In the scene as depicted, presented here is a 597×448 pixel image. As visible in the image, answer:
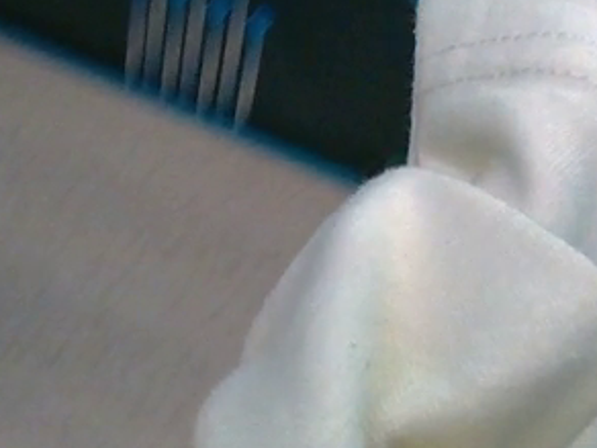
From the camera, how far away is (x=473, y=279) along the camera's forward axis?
0.080m

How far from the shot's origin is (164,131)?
2.127 ft

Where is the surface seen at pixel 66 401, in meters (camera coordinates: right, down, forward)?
(-0.121, 0.093, 0.413)

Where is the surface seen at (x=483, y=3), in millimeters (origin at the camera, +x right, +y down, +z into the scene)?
(23, -27, 101)

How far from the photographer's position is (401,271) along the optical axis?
8.0 cm

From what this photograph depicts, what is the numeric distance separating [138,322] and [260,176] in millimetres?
190

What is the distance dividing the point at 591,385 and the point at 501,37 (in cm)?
4.3

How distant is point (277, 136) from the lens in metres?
0.680

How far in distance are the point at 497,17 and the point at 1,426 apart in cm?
36.3

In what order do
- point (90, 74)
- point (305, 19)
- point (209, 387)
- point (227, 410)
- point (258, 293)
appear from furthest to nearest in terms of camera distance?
1. point (90, 74)
2. point (305, 19)
3. point (258, 293)
4. point (209, 387)
5. point (227, 410)

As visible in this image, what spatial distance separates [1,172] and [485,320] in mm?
537

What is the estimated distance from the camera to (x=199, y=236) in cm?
54.7

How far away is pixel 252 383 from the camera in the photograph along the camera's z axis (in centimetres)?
7.6

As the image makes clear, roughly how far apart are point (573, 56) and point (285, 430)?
0.182ft

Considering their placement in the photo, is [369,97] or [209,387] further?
[369,97]

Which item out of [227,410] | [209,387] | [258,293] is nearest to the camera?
[227,410]

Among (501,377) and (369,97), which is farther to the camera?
(369,97)

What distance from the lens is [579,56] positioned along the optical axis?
9.3cm

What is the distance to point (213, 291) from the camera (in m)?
0.503

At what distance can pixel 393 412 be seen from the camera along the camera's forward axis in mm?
76

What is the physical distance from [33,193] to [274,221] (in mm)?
166

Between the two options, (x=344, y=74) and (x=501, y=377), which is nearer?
(x=501, y=377)

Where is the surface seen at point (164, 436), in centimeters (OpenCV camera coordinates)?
(-6.9, 10.9, 40.6)
